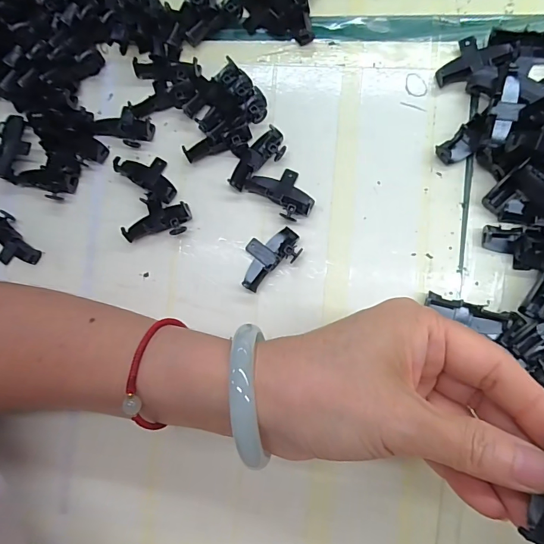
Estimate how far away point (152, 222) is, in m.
0.246
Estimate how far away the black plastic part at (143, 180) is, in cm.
25.5
